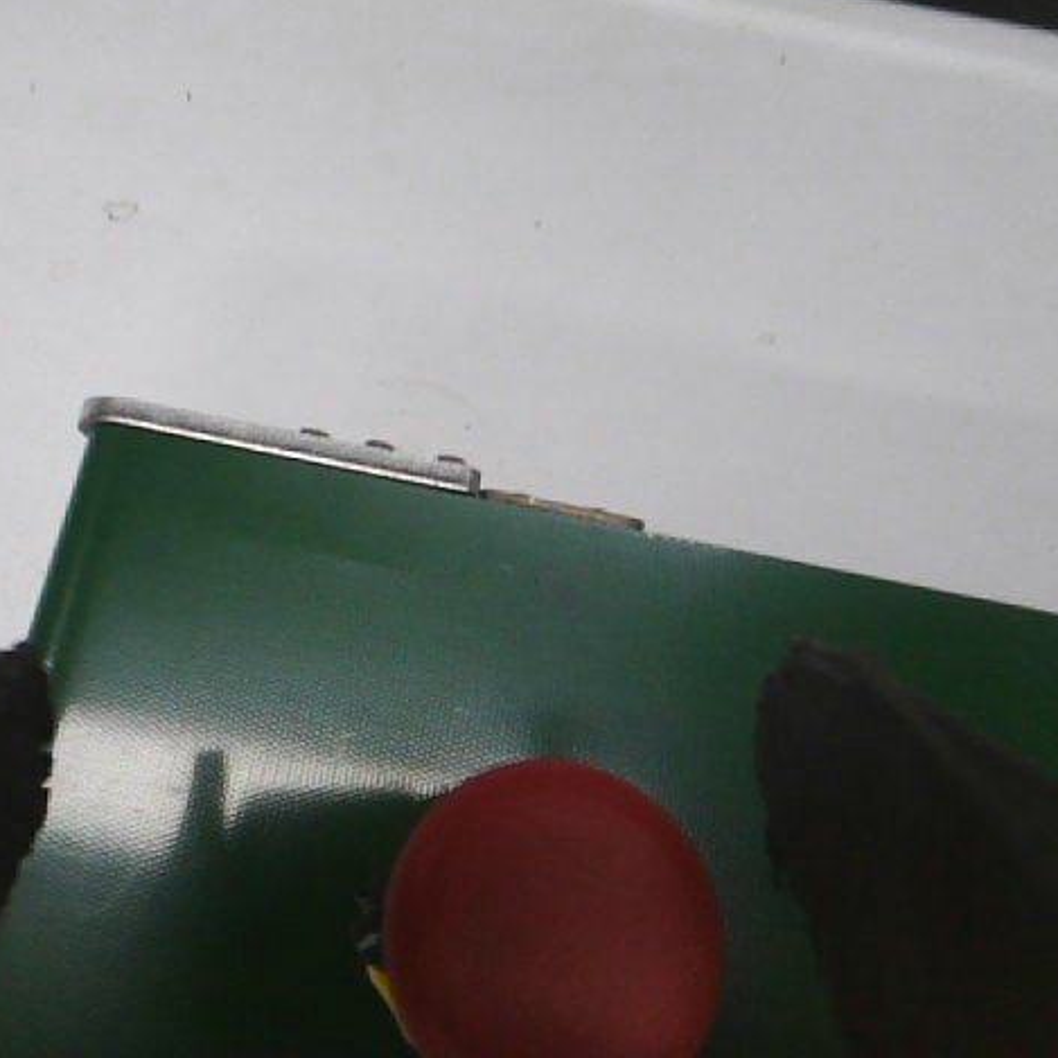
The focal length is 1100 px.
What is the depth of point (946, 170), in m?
0.318
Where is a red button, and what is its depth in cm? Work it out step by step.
Position in the image: (551, 921)
Edges: (386, 907), (716, 907)
Size in the image = 716 - 386 = 330 px
Physical size ≈ 4.0 cm
Distance from the camera = focal length · physical size / size in the image = 1100 · 4.0 / 330 = 13.3 cm
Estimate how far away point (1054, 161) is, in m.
0.321
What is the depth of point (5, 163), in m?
0.308
